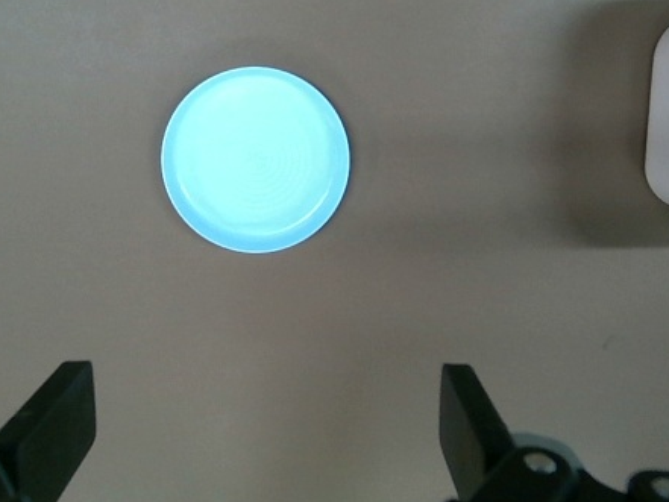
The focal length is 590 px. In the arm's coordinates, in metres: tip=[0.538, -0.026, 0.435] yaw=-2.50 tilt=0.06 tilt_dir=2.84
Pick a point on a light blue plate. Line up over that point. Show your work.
Light blue plate: pixel (257, 144)
Spot straight below the gripper: (279, 179)
Offset right in the image ≈ -0.022 m
Offset up in the image ≈ 0.035 m
Image right, in the arm's axes = (cos(yaw), sin(yaw)) = (cos(-2.50), sin(-2.50)) = (-0.801, -0.598)
Image up, in the arm's axes = (-sin(yaw), cos(yaw)) = (0.598, -0.801)
Move = offset right × image right + offset up × image up = -0.022 × (-0.801, -0.598) + 0.035 × (0.598, -0.801) = (0.039, -0.015) m
New position = tip + move = (0.538, -0.026) + (0.039, -0.015) = (0.577, -0.041) m
Distance to move = √(0.039² + (-0.015)²) = 0.042 m
Lined up before moving (within 0.02 m)? 0.042 ≥ 0.02, so no
